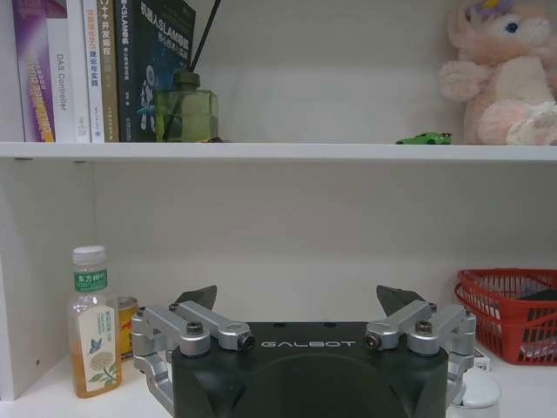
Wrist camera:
Q1. what depth is the surface at (70, 207) at
A1. 59.4 centimeters

Q2. Along the viewing direction, how far away is the tall bottle @ (91, 322)?
A2. 46.2 centimeters

Q3. Range to the surface at (247, 23)?
A3. 63.8 centimeters

Q4. How far back from the lens is the surface at (397, 176)?
A4. 67.7 centimeters

Q5. Tell me the distance between the camera and the surface at (316, 282).
A5. 70.1 centimeters

Q6. Next: the surface at (475, 131) or the surface at (126, 152), which is closer to the camera?
A6. the surface at (126, 152)

